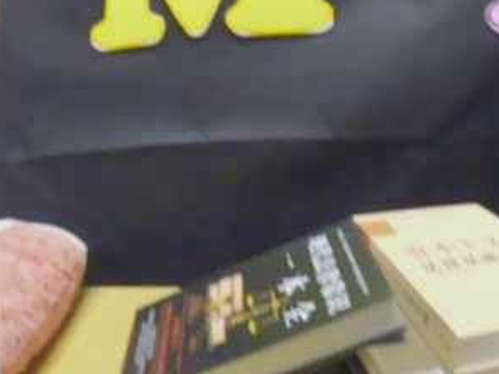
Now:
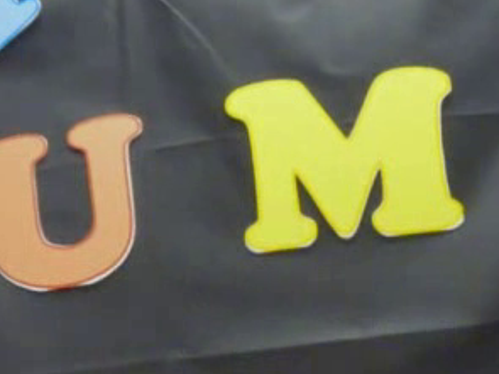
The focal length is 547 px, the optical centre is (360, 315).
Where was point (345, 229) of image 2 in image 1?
[195, 27]
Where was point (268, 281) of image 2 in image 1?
[112, 82]
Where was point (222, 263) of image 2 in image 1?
[71, 65]
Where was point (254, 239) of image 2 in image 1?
[100, 37]
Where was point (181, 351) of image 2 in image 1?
[18, 159]
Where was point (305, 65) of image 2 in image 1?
out of view
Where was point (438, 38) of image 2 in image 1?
out of view
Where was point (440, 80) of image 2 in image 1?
out of view
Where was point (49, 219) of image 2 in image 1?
out of view
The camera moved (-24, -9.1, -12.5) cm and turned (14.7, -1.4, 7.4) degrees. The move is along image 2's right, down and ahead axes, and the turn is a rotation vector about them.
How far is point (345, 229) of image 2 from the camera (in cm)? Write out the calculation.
In image 1: (195, 27)
Lens distortion: too large to triangulate
Depth ≈ 86.3 cm
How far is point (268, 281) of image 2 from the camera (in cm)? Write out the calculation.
In image 1: (112, 82)
Lens distortion: too large to triangulate
Depth ≈ 87.1 cm
